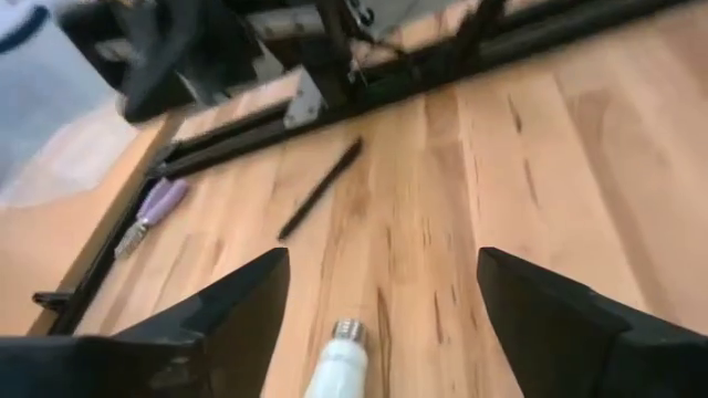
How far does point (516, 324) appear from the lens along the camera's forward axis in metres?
0.086

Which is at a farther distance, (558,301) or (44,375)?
(558,301)

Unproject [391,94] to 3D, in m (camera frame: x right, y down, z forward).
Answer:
(0.036, -0.114, 0.377)

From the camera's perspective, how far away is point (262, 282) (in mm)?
81

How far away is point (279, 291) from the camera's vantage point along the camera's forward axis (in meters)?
0.094

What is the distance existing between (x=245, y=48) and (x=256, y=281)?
8.78 inches

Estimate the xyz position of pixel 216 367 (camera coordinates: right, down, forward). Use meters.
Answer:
(-0.024, 0.028, 0.061)

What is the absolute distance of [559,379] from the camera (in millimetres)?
72

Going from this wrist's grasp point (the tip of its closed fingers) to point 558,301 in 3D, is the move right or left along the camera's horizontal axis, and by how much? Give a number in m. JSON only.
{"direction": "right", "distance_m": 0.030}

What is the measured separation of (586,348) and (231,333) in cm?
6.5

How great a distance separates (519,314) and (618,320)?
0.94 inches

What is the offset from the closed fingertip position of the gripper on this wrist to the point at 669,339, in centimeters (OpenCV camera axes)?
(3.8, 0.2, -5.5)

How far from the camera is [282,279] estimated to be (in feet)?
0.322

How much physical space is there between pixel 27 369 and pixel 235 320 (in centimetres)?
3.4

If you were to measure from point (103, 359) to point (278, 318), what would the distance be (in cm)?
6.0

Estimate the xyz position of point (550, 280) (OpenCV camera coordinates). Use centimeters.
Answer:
(4.4, 1.8, 8.2)

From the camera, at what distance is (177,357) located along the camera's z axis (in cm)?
5.0

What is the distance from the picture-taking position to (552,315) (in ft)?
0.241

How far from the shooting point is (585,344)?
65 millimetres

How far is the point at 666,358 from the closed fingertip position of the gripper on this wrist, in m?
0.068

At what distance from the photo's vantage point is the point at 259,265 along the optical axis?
0.090m
